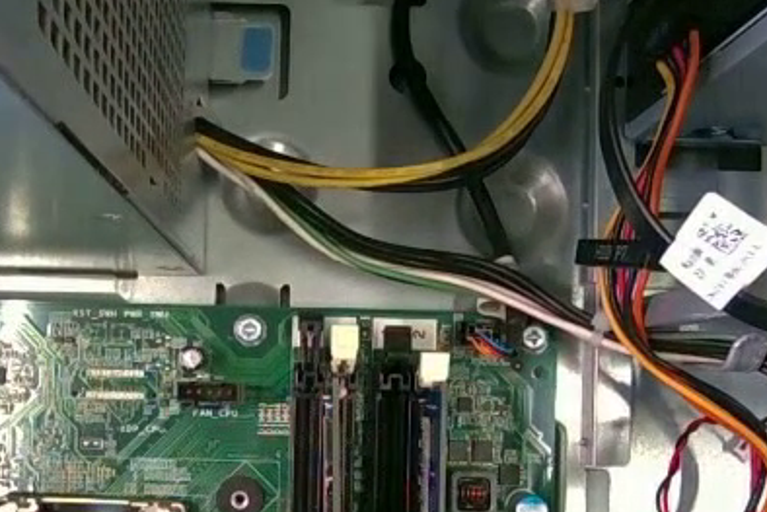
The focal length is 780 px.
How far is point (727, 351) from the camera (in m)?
0.17
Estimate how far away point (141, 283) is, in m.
0.20
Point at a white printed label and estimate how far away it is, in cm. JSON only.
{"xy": [725, 248], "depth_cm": 11.7}
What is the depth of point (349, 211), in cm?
20.2
